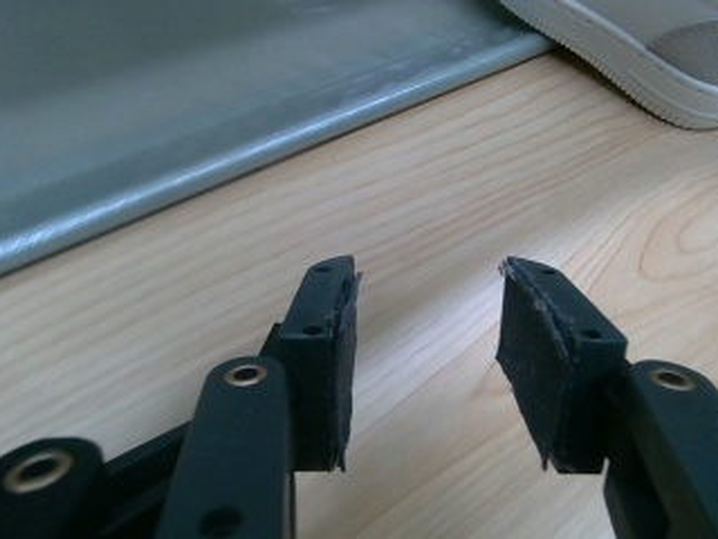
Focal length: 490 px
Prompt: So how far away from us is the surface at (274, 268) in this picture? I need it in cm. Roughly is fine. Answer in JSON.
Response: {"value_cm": 16}

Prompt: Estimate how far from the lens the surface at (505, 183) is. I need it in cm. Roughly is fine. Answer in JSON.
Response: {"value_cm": 19}

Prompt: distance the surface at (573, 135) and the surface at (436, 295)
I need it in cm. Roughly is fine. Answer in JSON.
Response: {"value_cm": 11}

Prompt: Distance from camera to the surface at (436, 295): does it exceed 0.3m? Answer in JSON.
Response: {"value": false}

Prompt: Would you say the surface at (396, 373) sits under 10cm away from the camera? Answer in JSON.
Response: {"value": false}

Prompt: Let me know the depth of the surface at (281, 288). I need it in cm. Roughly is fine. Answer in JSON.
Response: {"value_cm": 16}

